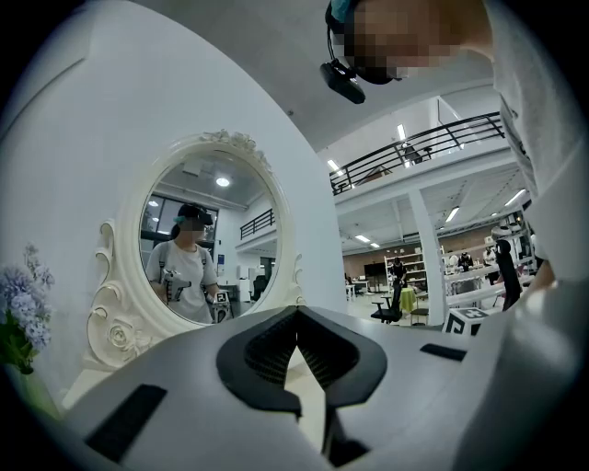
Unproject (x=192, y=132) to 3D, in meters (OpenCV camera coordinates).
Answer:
(-0.339, -0.345, 0.329)

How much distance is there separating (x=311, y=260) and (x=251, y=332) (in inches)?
24.24

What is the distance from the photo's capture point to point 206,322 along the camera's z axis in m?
0.276

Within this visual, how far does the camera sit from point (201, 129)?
35.2 centimetres

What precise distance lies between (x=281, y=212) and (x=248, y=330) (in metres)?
0.541

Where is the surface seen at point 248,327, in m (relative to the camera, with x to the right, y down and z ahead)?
(-0.027, 0.052, 0.069)

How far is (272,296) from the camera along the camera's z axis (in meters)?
0.439

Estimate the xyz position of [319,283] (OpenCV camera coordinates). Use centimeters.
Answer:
(12.3, 24.3, 68.5)

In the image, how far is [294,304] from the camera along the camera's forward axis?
0.487m

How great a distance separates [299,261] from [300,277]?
0.216 feet

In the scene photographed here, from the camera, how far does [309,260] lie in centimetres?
65.5

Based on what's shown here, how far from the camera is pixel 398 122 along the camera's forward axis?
2489 millimetres

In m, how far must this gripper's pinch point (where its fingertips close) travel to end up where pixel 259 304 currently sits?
0.360

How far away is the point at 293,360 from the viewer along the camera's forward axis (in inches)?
12.41

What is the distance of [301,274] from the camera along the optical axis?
57.4 cm

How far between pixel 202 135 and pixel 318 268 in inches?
29.73

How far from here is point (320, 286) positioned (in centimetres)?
68.3

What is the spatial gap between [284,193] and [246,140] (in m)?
0.277

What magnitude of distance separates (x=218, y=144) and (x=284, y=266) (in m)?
0.506
